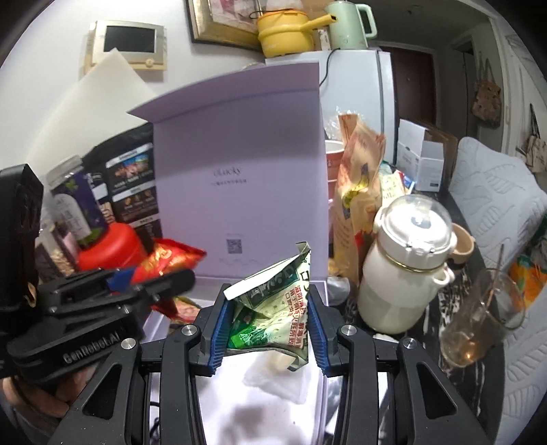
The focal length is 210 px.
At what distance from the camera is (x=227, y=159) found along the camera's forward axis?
226 mm

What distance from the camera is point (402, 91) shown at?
7.385 ft

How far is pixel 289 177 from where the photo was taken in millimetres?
219

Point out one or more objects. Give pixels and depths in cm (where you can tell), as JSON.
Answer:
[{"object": "white lidded jug", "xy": [407, 267], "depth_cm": 15.8}, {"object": "orange bag", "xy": [359, 192], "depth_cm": 18.6}, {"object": "spoon", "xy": [491, 291]}]

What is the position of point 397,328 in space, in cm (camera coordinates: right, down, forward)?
(15.4, 11.3, 20.0)

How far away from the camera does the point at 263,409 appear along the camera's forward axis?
16.9 centimetres

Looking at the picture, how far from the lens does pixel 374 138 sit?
15.5 centimetres

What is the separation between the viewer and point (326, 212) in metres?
0.220

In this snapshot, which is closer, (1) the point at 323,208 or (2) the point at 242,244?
(1) the point at 323,208

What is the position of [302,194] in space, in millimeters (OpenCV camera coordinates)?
(36, -41, 220)

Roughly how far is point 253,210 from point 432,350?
0.962ft

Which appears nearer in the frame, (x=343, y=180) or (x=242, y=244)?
(x=343, y=180)

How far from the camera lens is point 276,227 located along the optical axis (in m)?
0.236

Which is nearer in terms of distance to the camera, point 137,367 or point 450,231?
point 137,367

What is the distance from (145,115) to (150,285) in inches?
8.53

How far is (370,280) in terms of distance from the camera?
0.200 m

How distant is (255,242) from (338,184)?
0.119 metres

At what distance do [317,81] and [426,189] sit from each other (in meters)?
0.527
